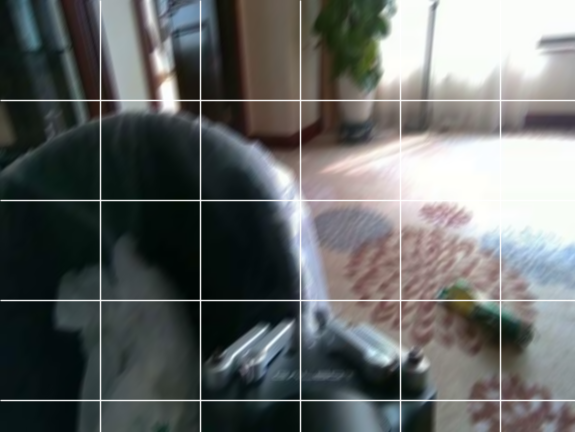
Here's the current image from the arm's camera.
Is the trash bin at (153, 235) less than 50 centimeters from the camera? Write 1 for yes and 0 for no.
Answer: 1
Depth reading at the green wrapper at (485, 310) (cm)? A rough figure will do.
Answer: 79
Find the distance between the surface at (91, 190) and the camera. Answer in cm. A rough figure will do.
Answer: 20
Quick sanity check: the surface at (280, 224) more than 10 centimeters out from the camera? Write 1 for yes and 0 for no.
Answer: 1
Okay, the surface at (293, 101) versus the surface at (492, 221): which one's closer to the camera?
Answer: surface at (492, 221)
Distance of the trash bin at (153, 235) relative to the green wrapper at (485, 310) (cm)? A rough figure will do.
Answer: 88
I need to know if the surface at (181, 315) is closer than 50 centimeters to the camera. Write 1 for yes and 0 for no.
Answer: 1
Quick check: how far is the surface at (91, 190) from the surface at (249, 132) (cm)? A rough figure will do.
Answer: 255
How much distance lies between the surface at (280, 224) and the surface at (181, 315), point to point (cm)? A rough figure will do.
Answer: 9
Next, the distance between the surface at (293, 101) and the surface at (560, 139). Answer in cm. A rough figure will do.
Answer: 205
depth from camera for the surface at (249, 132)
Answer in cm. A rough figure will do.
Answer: 267
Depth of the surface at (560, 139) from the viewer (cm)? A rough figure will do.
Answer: 215
